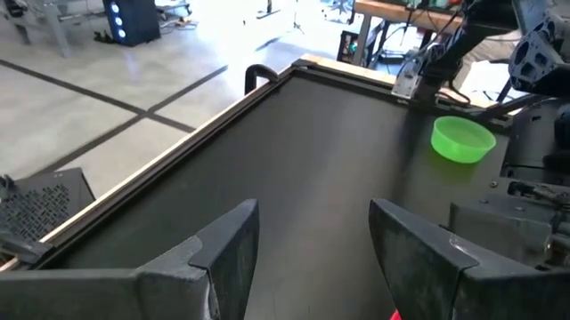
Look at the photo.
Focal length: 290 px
### Could you check if the point at x=280, y=238 is closer to the camera than 890mm?
yes

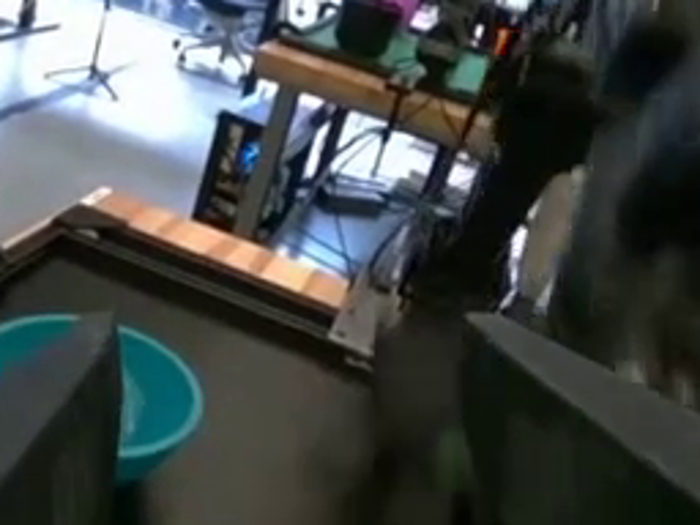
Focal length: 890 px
### Could you check if the point at x=520, y=466 is closer to the camera than 40mm?
no

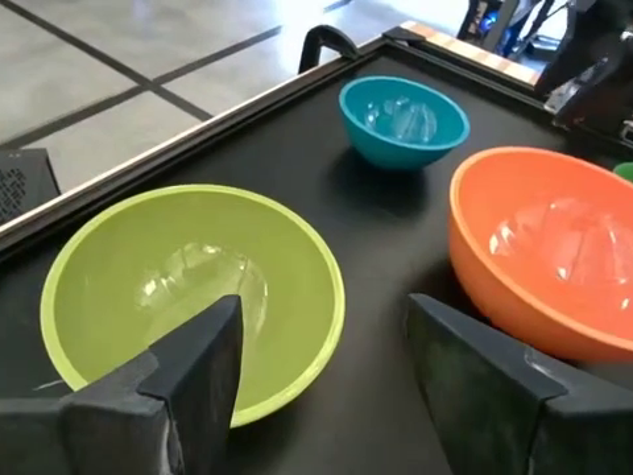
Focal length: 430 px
### Could you check if the point at x=91, y=42 is closer to the camera than 1000mm?
no

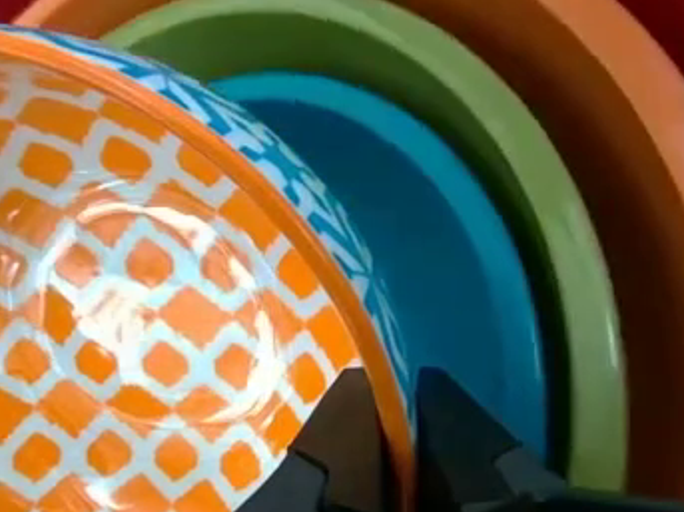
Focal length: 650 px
### Could you check if the point at x=597, y=471 is closer to the camera than 50mm?
no

